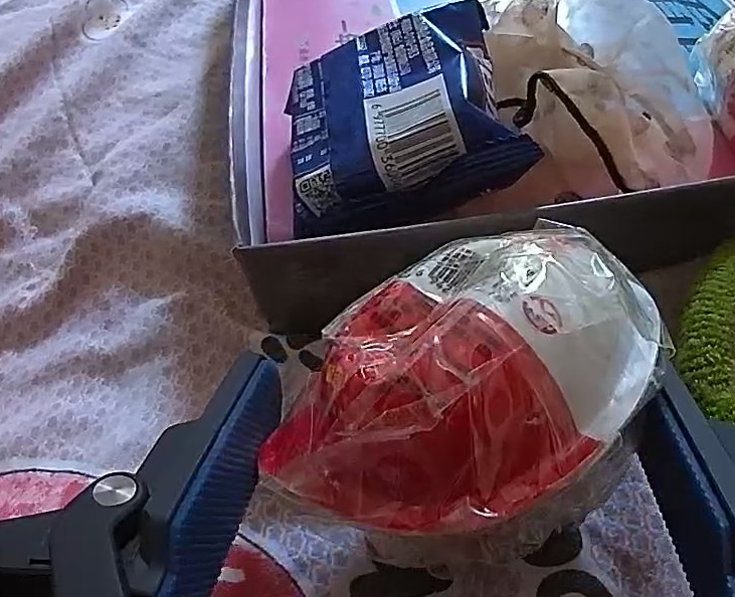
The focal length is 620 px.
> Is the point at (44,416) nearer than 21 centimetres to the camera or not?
Yep
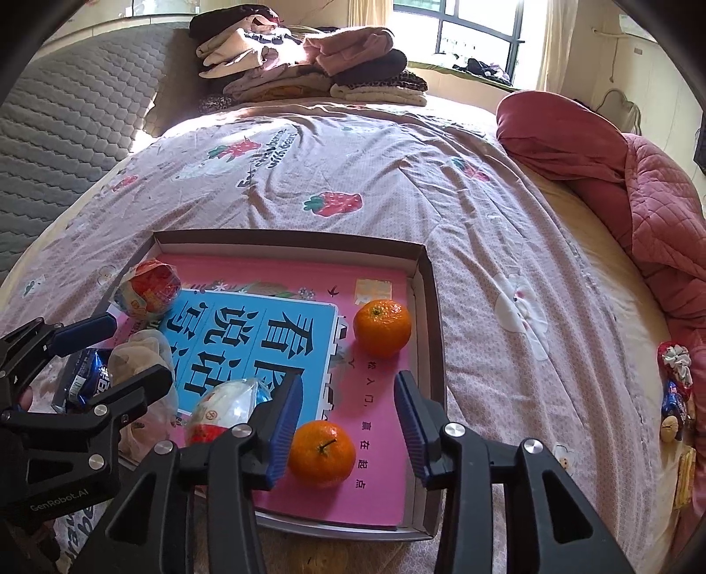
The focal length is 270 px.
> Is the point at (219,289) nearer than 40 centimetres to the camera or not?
Yep
